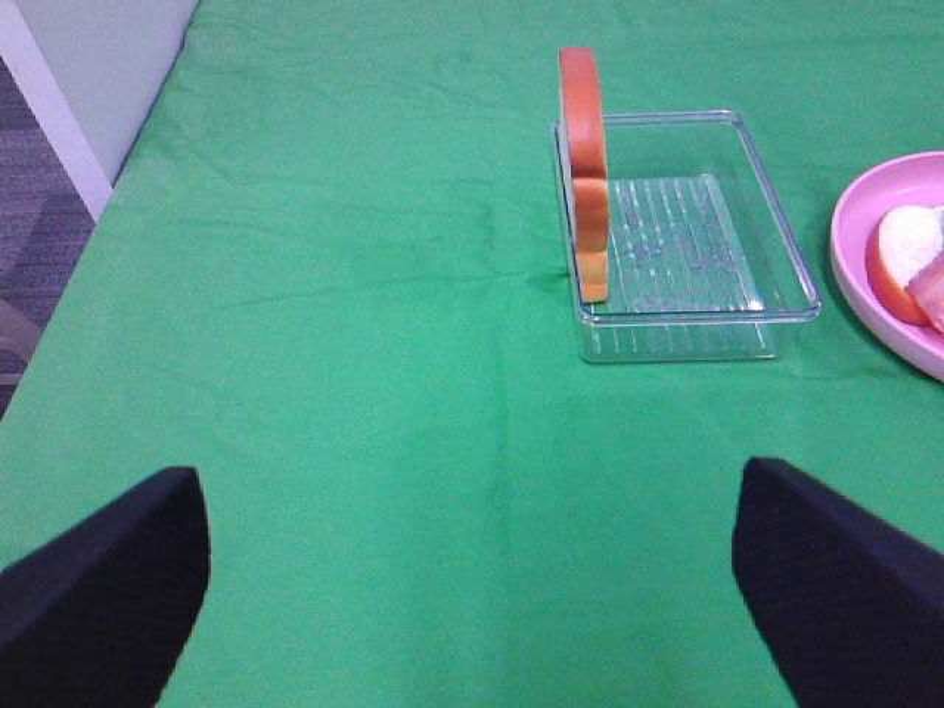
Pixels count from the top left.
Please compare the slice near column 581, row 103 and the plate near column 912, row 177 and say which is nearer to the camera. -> The slice, I think.
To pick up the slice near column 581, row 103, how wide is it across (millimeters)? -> About 22mm, judging by the image.
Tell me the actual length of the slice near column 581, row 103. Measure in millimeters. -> It's about 152mm long.
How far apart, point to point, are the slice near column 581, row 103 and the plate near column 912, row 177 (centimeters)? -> 27.2cm
